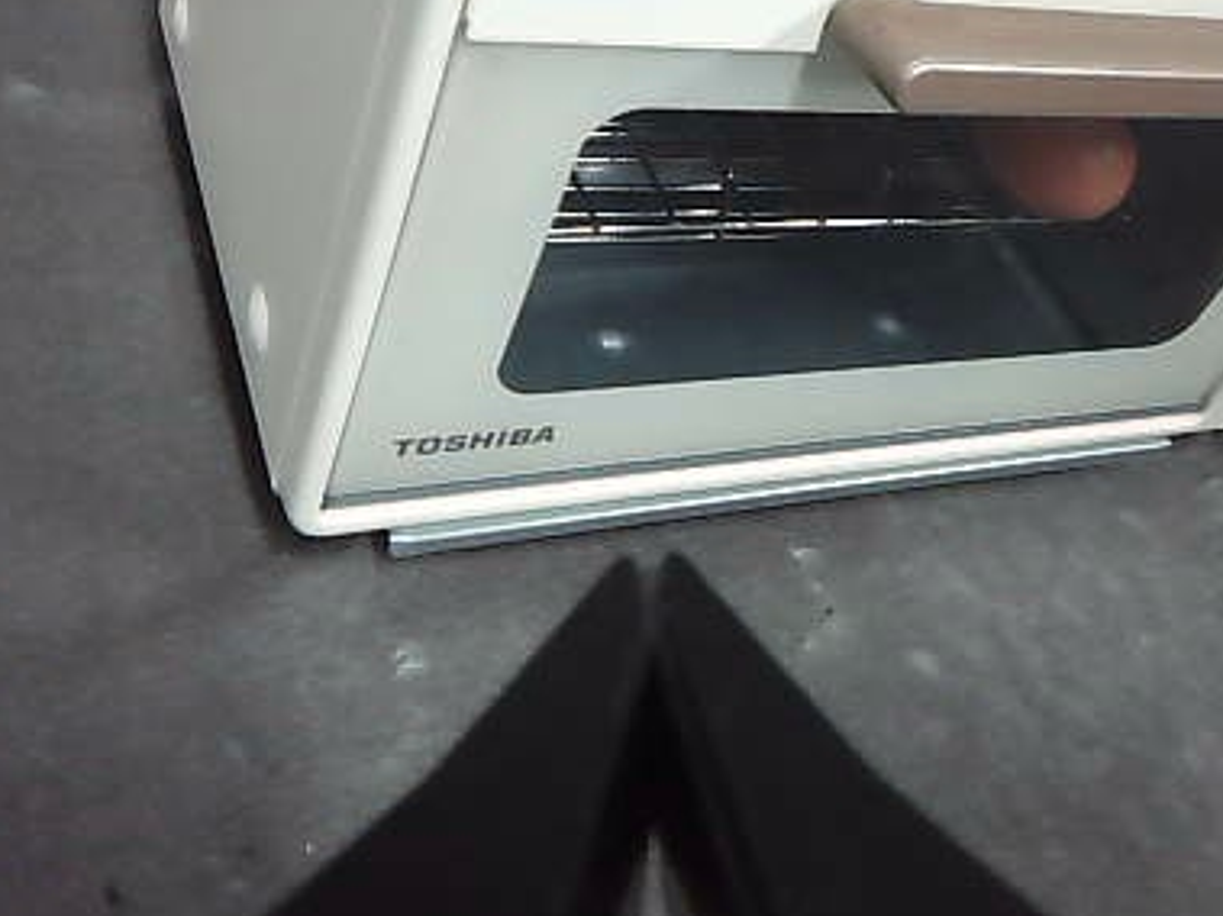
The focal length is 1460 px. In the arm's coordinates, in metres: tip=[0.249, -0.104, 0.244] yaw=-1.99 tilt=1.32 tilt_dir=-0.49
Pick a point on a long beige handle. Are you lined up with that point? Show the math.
Long beige handle: pixel (1011, 62)
Where the gripper would land if it went straight down: below the image
Gap right in the image: about 0.073 m
Gap up in the image: about 0.162 m
Image right, in the arm's axes = (cos(yaw), sin(yaw)) = (cos(-1.99), sin(-1.99)) = (-0.407, -0.913)
Image up, in the arm's axes = (-sin(yaw), cos(yaw)) = (0.913, -0.407)
Move = gap right * image right + gap up * image up = 0.073 * (-0.407, -0.913) + 0.162 * (0.913, -0.407) = (0.118, -0.133) m
Goal = tip + move = (0.249, -0.104) + (0.118, -0.133) = (0.367, -0.237) m
Length of the move = sqrt(0.118^2 + (-0.133)^2) = 0.178 m
Lined up (within 0.02 m)? 0.178 >= 0.02, so no
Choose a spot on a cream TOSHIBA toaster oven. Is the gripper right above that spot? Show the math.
Cream TOSHIBA toaster oven: pixel (792, 30)
Where the gripper would land if it went straight down: below the image
Gap right in the image: about 0.035 m
Gap up in the image: about 0.173 m
Image right, in the arm's axes = (cos(yaw), sin(yaw)) = (cos(-1.99), sin(-1.99)) = (-0.407, -0.913)
Image up, in the arm's axes = (-sin(yaw), cos(yaw)) = (0.913, -0.407)
Move = gap right * image right + gap up * image up = 0.035 * (-0.407, -0.913) + 0.173 * (0.913, -0.407) = (0.144, -0.102) m
Goal = tip + move = (0.249, -0.104) + (0.144, -0.102) = (0.393, -0.206) m
Length of the move = sqrt(0.144^2 + (-0.102)^2) = 0.176 m
Lined up (within 0.02 m)? 0.176 >= 0.02, so no
